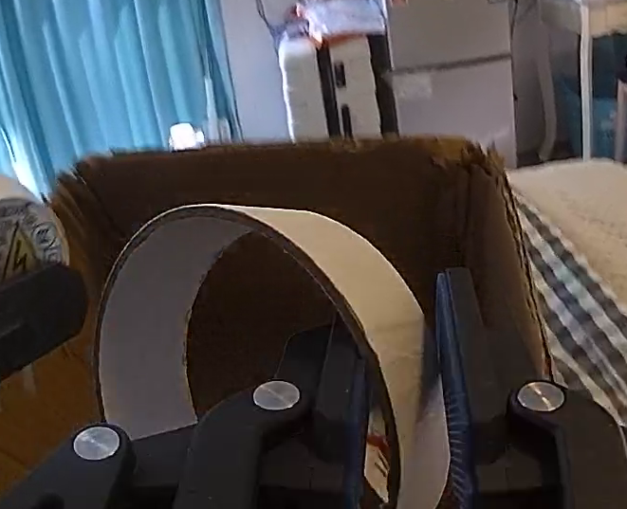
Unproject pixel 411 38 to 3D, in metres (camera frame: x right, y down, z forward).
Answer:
(0.279, -0.626, 1.609)

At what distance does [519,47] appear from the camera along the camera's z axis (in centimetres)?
191.1

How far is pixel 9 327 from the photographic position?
0.11 metres

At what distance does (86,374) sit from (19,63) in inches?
83.33

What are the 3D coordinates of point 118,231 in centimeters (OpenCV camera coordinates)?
(-10.7, -0.9, 30.9)

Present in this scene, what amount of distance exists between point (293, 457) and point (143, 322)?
0.07 metres

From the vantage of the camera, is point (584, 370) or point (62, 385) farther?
point (584, 370)

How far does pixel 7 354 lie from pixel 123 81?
2176mm

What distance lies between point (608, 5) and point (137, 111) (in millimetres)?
1721

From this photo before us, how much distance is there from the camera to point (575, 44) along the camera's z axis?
1.76 metres

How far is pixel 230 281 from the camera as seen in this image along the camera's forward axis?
32.7 cm

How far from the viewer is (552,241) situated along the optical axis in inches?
17.68

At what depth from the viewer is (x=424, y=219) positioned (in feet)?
0.97

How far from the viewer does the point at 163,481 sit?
0.07 meters

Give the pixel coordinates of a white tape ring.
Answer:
[264, 320]

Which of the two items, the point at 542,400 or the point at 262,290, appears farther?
the point at 262,290

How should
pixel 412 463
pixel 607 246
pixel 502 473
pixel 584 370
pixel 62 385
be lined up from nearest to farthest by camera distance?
pixel 502 473
pixel 412 463
pixel 62 385
pixel 584 370
pixel 607 246

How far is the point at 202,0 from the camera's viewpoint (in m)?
1.92
